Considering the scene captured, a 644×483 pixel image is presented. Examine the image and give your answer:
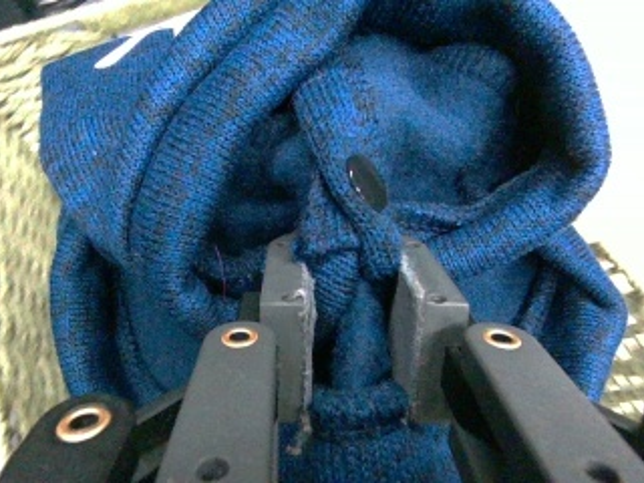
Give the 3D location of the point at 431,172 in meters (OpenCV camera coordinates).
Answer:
(0.026, -0.016, 0.104)

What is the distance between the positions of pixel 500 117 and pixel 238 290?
73mm

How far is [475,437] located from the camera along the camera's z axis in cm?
6.8

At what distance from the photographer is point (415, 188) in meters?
0.10

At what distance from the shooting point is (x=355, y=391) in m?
0.09

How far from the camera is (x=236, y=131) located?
3.38 inches

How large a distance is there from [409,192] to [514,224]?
2.4cm

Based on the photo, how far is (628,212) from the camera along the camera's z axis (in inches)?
13.31

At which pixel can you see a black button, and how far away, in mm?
[367,184], 90 mm

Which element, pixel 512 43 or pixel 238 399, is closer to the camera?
pixel 238 399

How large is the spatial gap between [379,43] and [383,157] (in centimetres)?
2.7

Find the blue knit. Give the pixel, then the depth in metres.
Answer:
(443, 111), 0.101 metres

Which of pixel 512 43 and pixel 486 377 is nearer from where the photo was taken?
pixel 486 377

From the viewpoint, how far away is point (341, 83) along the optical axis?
91 mm

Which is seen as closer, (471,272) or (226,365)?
(226,365)

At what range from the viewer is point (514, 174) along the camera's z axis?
0.363ft

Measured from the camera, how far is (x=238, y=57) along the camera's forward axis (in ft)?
0.28

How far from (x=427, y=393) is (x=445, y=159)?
0.05 m

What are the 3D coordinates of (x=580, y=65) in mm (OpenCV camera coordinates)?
(52, -36, 90)
